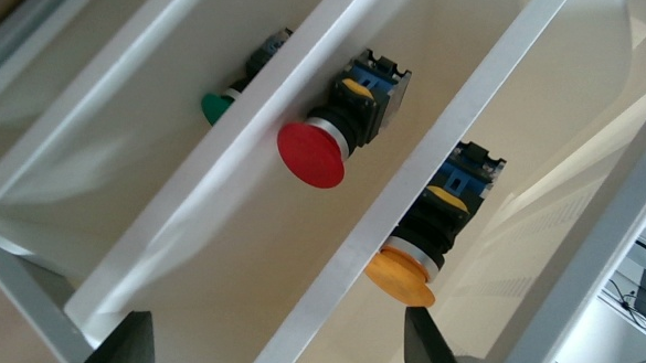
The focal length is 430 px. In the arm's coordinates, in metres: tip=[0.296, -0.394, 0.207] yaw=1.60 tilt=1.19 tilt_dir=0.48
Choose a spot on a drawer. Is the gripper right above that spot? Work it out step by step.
Drawer: pixel (470, 120)
Where the gripper would land: (81, 127)
Error right in the image ≈ 0.103 m
Error up in the image ≈ 0.030 m
Image right, in the arm's axes = (cos(yaw), sin(yaw)) = (cos(1.60), sin(1.60)) = (-0.029, 1.000)
Image up, in the arm's axes = (-sin(yaw), cos(yaw)) = (-1.000, -0.029)
Move = error right × image right + error up × image up = 0.103 × (-0.029, 1.000) + 0.030 × (-1.000, -0.029) = (-0.033, 0.102) m
Target = tip + move = (0.296, -0.394) + (-0.033, 0.102) = (0.263, -0.292) m
Distance to move = √((-0.033)² + 0.102²) = 0.107 m
Lined up (within 0.02 m)? 0.107 ≥ 0.02, so no
